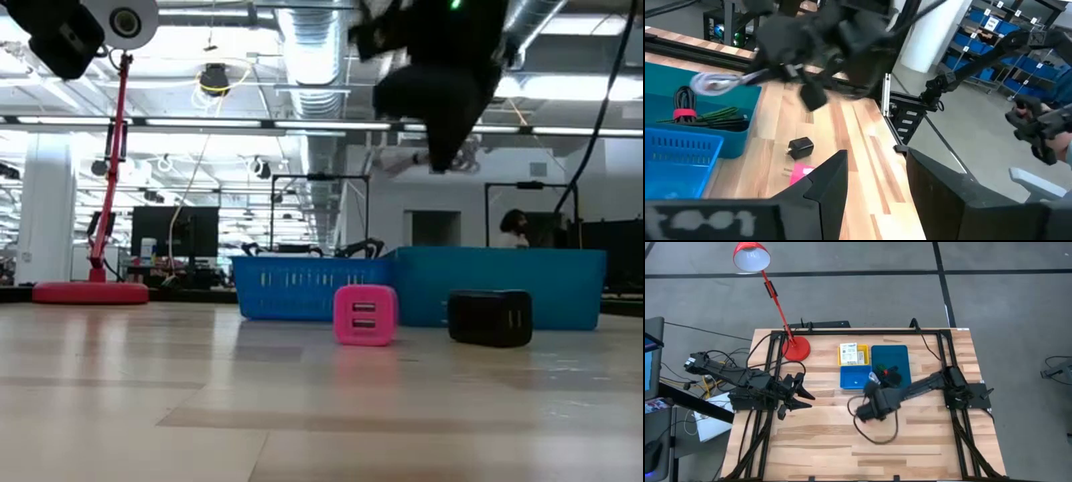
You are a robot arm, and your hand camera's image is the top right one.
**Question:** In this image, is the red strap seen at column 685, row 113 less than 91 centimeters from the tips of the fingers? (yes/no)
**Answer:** yes

